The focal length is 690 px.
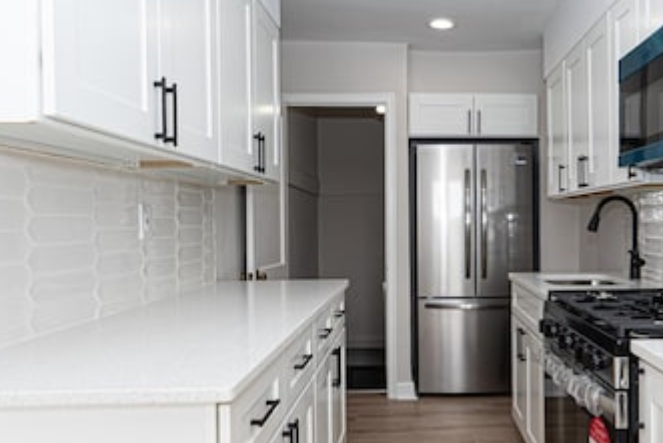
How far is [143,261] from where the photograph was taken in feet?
8.69

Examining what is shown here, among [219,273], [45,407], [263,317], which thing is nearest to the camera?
[45,407]

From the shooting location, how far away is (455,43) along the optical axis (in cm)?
466

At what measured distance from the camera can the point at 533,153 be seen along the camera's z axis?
4.66m

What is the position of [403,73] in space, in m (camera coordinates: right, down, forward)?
(0.50, -1.00, 4.69)

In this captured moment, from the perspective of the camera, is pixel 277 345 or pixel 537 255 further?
pixel 537 255

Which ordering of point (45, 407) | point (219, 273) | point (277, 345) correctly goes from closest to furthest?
point (45, 407) → point (277, 345) → point (219, 273)

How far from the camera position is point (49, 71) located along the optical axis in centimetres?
135

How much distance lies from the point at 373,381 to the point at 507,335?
1.22 m

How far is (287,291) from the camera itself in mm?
3055

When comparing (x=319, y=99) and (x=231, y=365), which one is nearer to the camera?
(x=231, y=365)

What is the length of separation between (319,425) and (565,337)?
0.95 metres

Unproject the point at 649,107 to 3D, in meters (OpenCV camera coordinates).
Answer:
(1.03, -0.37, 2.14)

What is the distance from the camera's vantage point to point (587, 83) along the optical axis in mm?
3184

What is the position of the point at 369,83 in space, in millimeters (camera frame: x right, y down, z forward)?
(270, -930, 4705)

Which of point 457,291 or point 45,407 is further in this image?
point 457,291

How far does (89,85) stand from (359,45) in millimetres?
3416

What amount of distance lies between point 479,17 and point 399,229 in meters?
1.48

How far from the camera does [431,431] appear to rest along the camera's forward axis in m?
3.91

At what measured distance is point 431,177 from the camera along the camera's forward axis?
15.4 ft

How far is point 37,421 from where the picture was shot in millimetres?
1348

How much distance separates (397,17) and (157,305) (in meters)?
2.34

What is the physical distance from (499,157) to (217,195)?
6.66 feet
